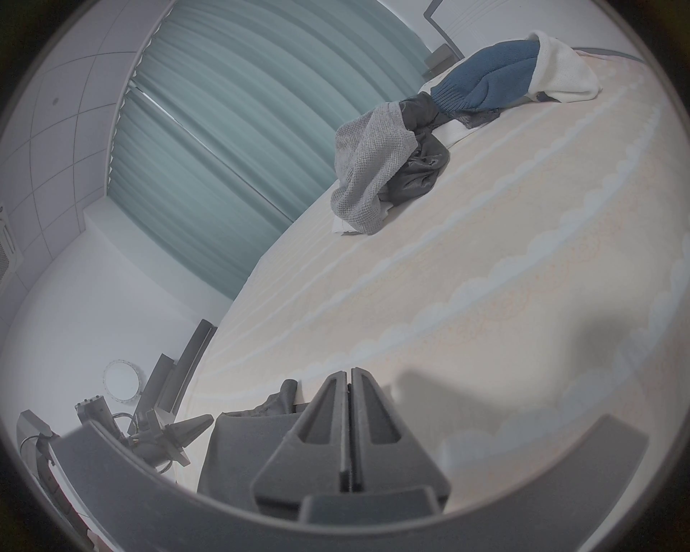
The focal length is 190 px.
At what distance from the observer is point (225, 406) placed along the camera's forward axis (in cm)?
25.2

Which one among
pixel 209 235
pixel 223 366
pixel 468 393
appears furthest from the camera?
pixel 209 235

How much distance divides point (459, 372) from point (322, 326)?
144 mm

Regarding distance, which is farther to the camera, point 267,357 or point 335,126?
point 335,126

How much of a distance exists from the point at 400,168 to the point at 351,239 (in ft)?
0.408

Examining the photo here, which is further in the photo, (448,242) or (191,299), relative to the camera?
(191,299)

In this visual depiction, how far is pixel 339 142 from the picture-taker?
253 millimetres

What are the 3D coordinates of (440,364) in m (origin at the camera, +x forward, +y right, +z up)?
(0.089, 0.052, -0.048)

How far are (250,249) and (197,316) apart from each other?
1195mm

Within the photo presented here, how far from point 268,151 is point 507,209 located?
5.169 ft

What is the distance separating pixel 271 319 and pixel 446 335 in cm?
30.7

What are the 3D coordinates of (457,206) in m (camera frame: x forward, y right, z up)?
(0.153, 0.106, 0.065)

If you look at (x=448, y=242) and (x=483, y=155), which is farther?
(x=483, y=155)

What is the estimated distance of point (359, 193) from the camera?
0.707ft

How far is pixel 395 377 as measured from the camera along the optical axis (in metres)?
0.103

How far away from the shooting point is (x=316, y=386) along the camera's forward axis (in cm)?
15.0

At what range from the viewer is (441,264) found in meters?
0.130

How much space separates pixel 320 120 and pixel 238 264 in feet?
5.477

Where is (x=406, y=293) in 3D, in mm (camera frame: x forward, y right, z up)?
(139, 48, -13)

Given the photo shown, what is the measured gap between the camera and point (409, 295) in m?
0.137

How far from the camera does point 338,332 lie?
0.171 m

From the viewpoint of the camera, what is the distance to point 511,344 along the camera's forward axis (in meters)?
0.067

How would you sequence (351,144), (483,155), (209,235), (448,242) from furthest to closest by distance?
(209,235) → (351,144) → (483,155) → (448,242)
